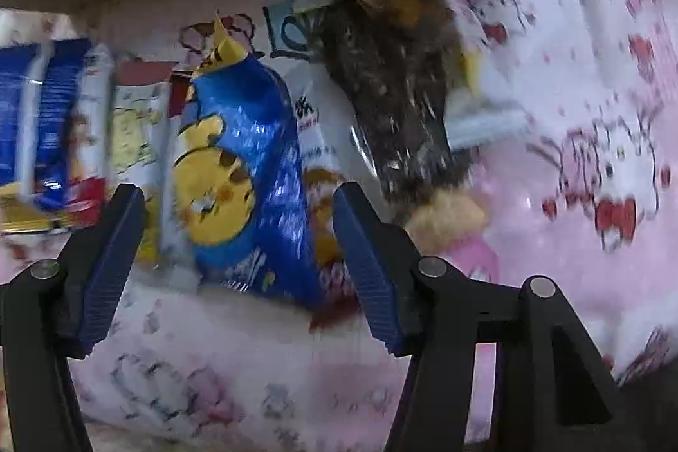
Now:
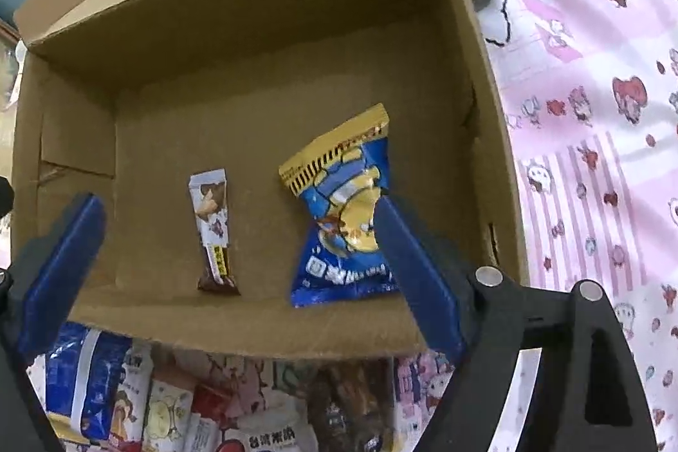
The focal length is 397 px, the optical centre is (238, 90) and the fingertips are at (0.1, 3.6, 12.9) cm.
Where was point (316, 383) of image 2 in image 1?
[327, 17]
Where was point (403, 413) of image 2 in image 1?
[463, 15]
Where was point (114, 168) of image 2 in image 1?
out of view
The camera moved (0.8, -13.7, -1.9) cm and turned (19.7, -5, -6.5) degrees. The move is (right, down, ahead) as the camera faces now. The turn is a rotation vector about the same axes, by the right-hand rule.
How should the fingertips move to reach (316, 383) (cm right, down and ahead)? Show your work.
Match in image 1: (327, 17)
Lens distortion: too large to triangulate
Estimated depth ≈ 18.0 cm
Right of the camera ≈ 4.5 cm
Down from the camera ≈ 16.8 cm
From the fingertips = (right, down, depth) − fingertips = (4.5, 16.8, 18.0) − (0.1, 3.6, 12.9) = (4.4, 13.2, 5.1) cm
Between the fingers? no
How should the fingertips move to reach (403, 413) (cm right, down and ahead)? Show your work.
Match in image 1: (463, 15)
Lens distortion: too large to triangulate
Estimated depth ≈ 14.0 cm
Right of the camera ≈ 8.5 cm
Down from the camera ≈ 16.6 cm
From the fingertips = (right, down, depth) − fingertips = (8.5, 16.6, 14.0) − (0.1, 3.6, 12.9) = (8.4, 13.0, 1.1) cm
Between the fingers? no
